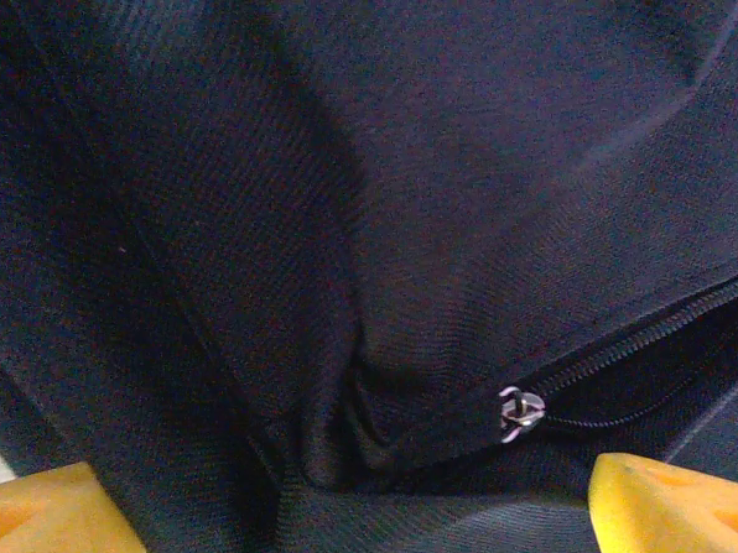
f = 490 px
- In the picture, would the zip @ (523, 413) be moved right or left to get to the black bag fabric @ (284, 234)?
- Left
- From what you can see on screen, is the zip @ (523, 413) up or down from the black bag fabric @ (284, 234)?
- Down
